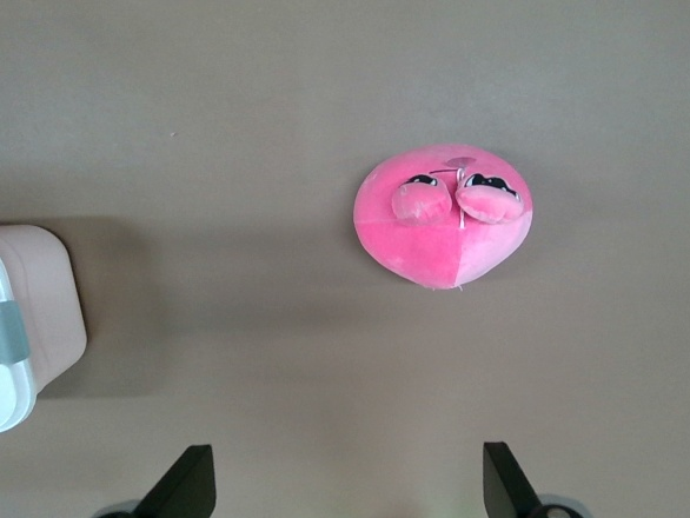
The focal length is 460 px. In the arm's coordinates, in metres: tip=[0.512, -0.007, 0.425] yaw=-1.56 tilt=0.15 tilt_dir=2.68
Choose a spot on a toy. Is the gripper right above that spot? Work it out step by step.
Toy: at (443, 212)
Going straight down, the gripper lands at: (387, 264)
Gap right in the picture ≈ 0.051 m
Gap up in the picture ≈ 0.062 m
Picture right, in the arm's axes = (cos(yaw), sin(yaw)) = (cos(-1.56), sin(-1.56)) = (0.011, -1.000)
Picture up, in the arm's axes = (-sin(yaw), cos(yaw)) = (1.000, 0.011)
Move = gap right · picture right + gap up · picture up = 0.051 · (0.011, -1.000) + 0.062 · (1.000, 0.011) = (0.063, -0.050) m
Goal = tip + move = (0.512, -0.007) + (0.063, -0.050) = (0.575, -0.057) m
Distance to move = √(0.063² + (-0.050)²) = 0.080 m
Lined up (within 0.02 m)? 0.080 ≥ 0.02, so no
